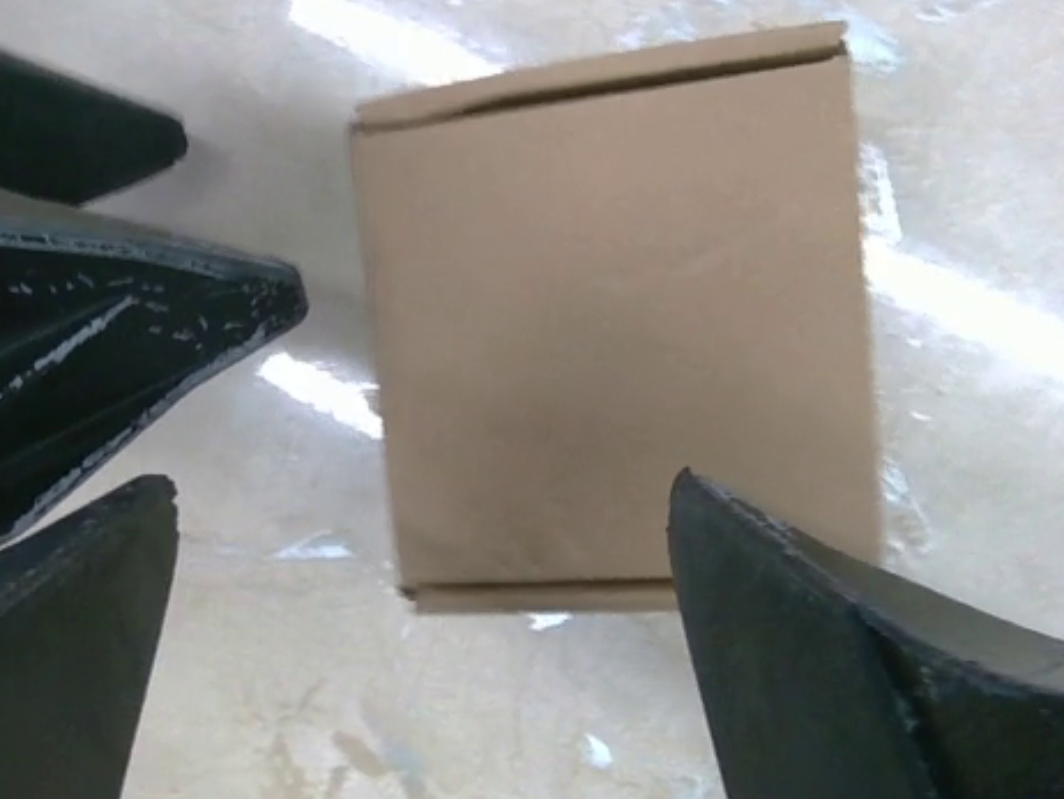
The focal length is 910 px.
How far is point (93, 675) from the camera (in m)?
0.113
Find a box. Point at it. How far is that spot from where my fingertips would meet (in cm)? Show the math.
Where the fingertips would meet: pixel (417, 494), depth ≈ 14.9 cm
Box: pixel (616, 245), depth ≈ 18.3 cm
Ahead = object depth - fingertip depth = 18.3 - 14.9 = 3.4 cm
Right of the fingertips ≈ 4.0 cm
Down from the fingertips ≈ -4.6 cm
Total distance = sqrt(ahead^2 + right^2 + down^2) = sqrt(3.4^2 + 4.0^2 + (-4.6)^2) = 7.0 cm
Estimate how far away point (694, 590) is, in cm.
13.6
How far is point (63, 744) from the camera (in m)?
0.104
